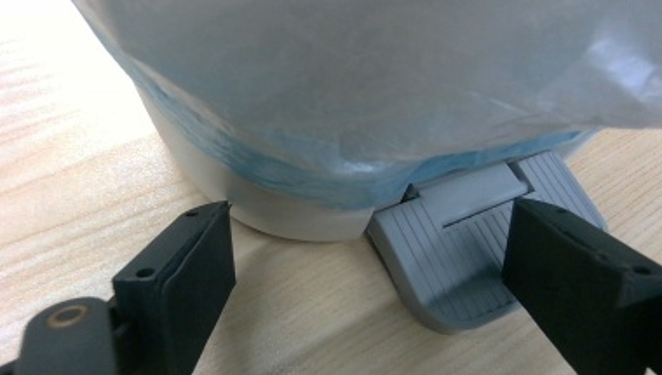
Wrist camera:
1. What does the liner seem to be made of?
Thin plastic
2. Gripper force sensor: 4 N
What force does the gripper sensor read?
4 N
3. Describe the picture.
A close view from between two black gripper fingers shows a white bin-like container with a plastic liner over its side and a grey ridged pedal at its base, on a light wood-look surface.
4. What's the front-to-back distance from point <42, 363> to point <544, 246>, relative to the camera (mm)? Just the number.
33
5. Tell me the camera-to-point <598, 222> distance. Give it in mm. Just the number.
98
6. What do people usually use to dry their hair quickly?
A hair dryer
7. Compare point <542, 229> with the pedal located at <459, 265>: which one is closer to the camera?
point <542, 229>
